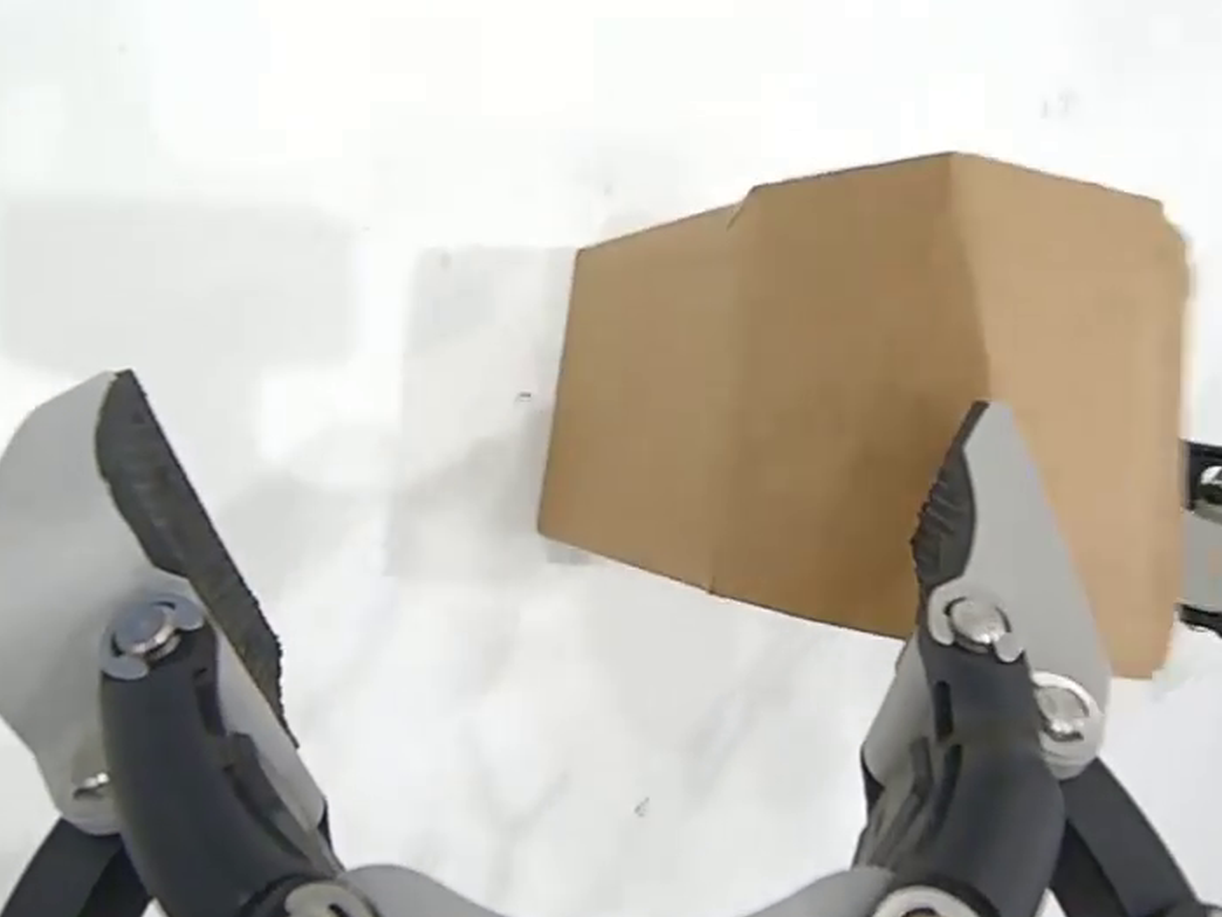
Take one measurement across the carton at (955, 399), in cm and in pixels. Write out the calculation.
True size ≈ 13.8 cm
Edges: (566, 332), (1178, 438)
Size in pixels = √((1178 - 566)² + (438 - 332)²) = 621 px
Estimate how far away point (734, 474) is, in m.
0.149
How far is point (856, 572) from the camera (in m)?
0.131
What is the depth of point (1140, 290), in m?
0.135
